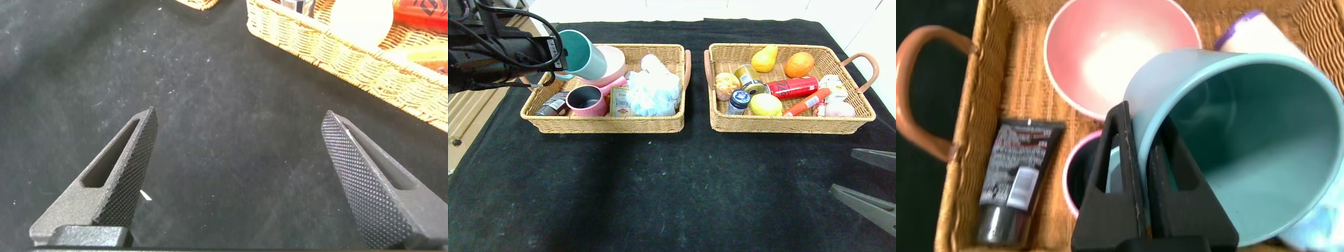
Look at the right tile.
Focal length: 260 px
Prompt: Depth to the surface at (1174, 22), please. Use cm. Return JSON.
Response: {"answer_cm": 28.0}

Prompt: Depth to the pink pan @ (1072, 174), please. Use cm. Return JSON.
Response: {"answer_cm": 23.2}

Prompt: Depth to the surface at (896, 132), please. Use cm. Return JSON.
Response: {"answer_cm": 29.9}

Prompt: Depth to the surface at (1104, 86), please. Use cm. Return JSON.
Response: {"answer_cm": 30.1}

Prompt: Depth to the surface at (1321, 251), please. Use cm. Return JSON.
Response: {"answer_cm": 20.4}

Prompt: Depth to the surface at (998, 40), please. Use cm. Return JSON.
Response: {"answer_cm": 30.4}

